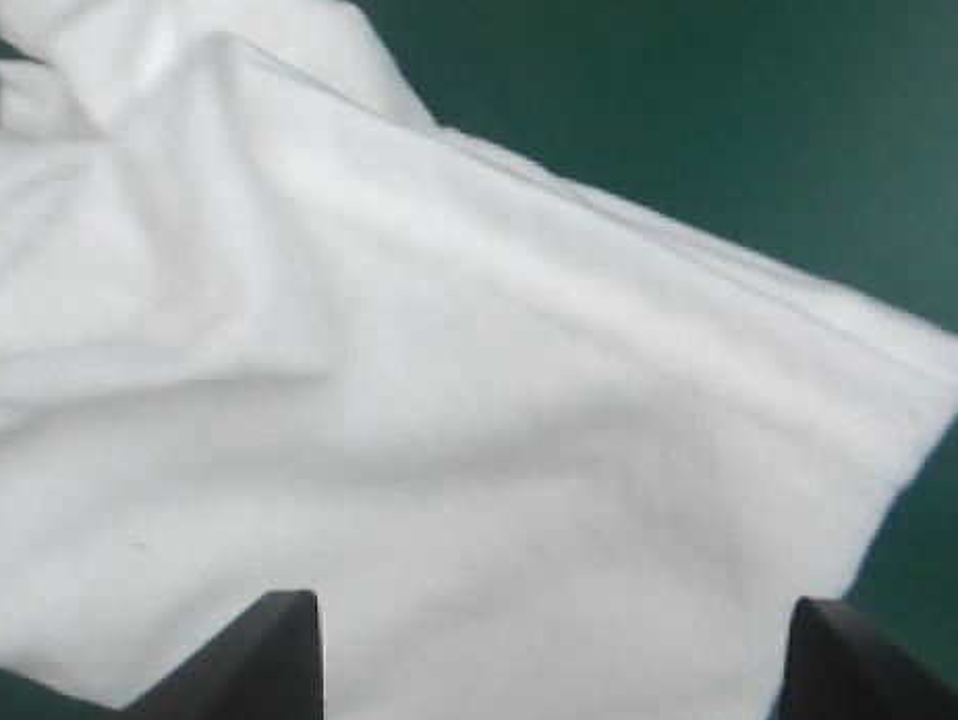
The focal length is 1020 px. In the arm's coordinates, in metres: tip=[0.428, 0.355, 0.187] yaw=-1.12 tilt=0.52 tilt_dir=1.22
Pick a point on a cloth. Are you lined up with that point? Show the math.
Cloth: at (237, 330)
Spot straight below the gripper: (715, 558)
Error right in the image: about -0.110 m
Error up in the image: about 0.046 m
Image right, in the arm's axes = (cos(yaw), sin(yaw)) = (cos(-1.12), sin(-1.12)) = (0.436, -0.900)
Image up, in the arm's axes = (-sin(yaw), cos(yaw)) = (0.900, 0.436)
Move = error right * image right + error up * image up = -0.110 * (0.436, -0.900) + 0.046 * (0.900, 0.436) = (-0.007, 0.119) m
Target = tip + move = (0.428, 0.355) + (-0.007, 0.119) = (0.421, 0.474) m
Distance to move = sqrt((-0.007)^2 + 0.119^2) = 0.119 m
Lined up (within 0.02 m)? 0.119 >= 0.02, so no
